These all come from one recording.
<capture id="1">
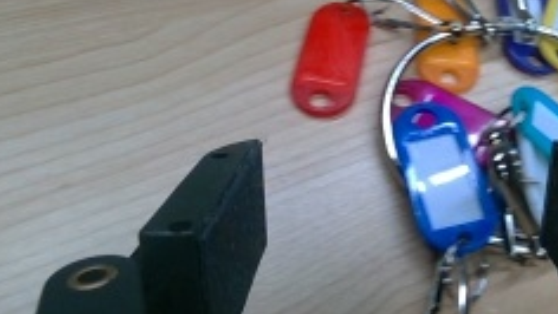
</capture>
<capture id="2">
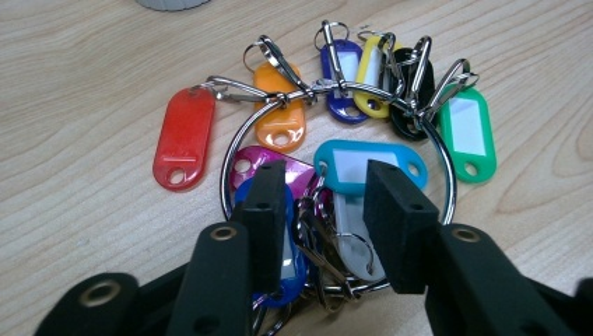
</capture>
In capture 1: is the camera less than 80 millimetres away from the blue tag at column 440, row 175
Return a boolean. false
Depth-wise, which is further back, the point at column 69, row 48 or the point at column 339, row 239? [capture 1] point at column 69, row 48
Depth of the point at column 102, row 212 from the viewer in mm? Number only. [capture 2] 120
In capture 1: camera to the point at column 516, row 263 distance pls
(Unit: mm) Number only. 135
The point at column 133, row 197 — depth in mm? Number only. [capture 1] 153
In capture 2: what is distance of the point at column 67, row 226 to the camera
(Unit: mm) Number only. 118
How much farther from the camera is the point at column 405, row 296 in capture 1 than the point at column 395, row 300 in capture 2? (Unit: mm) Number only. 30
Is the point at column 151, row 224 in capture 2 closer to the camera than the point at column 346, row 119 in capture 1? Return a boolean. true
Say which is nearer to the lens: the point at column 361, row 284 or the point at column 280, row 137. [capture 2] point at column 361, row 284
